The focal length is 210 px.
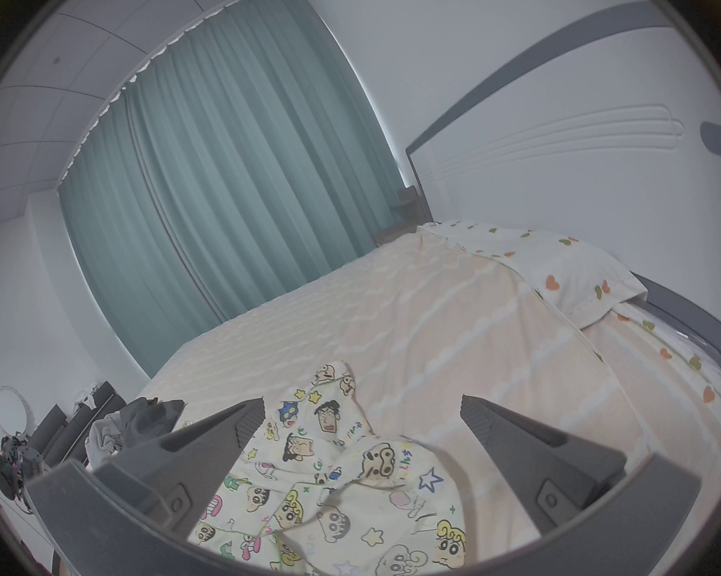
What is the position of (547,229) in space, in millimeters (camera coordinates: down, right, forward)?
(-143, 443, 389)

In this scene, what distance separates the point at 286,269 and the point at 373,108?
128.3cm

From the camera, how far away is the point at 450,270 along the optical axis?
1.174ft

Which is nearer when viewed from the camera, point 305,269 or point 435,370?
point 435,370

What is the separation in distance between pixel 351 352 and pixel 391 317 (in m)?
0.109

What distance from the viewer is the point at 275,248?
1.440 m

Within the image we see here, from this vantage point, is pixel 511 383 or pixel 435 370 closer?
pixel 511 383

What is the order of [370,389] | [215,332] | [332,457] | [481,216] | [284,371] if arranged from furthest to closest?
[215,332], [481,216], [284,371], [370,389], [332,457]

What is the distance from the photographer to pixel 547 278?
22.9 centimetres

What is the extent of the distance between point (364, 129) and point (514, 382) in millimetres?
1590

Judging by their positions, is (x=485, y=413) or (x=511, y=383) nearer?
(x=485, y=413)

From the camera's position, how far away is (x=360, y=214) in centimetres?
147.0

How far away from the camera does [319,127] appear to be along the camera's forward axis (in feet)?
3.915

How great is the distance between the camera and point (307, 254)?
4.868ft

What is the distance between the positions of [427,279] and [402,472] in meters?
0.312

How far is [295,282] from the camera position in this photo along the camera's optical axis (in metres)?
1.545

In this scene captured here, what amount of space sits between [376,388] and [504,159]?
0.617 meters

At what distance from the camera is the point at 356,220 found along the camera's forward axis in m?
1.469

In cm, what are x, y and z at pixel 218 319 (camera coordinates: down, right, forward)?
(26.4, -121.3, 156.5)

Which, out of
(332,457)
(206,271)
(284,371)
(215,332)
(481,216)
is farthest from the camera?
(206,271)

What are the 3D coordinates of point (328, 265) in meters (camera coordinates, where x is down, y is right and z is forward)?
(-0.162, -0.233, 1.530)

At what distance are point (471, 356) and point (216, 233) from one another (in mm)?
1708

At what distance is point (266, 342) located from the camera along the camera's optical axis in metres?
0.686
